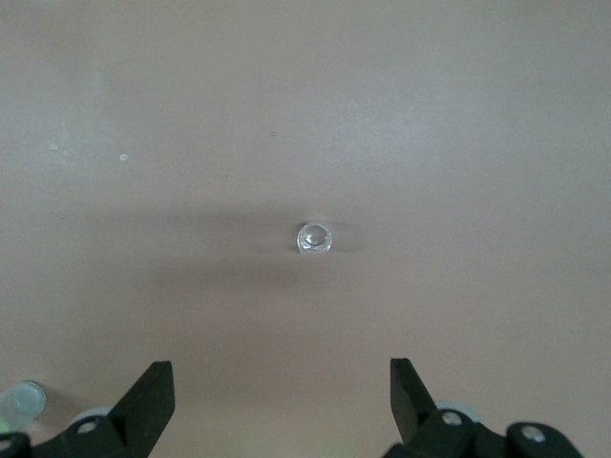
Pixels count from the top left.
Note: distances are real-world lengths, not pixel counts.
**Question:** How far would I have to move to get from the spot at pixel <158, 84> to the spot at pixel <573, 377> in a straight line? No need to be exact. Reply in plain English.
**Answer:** The 3D distance between the spot at pixel <158, 84> and the spot at pixel <573, 377> comes to 85 cm.

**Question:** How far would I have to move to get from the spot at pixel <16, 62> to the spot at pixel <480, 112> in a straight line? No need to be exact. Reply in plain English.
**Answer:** The 3D distance between the spot at pixel <16, 62> and the spot at pixel <480, 112> comes to 73 cm.

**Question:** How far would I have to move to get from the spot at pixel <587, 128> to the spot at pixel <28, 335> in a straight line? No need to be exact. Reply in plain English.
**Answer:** The 3D distance between the spot at pixel <587, 128> and the spot at pixel <28, 335> comes to 101 cm.

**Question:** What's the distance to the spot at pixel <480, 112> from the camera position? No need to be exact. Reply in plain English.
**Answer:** Judging by eye, the spot at pixel <480, 112> is 56 cm from the camera.

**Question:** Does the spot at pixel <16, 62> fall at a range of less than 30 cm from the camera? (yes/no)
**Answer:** no

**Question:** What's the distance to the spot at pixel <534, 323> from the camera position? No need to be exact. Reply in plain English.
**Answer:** The spot at pixel <534, 323> lies at roughly 62 cm from the camera.

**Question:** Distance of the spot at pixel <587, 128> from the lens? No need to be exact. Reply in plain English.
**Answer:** The spot at pixel <587, 128> sits 56 cm from the camera.

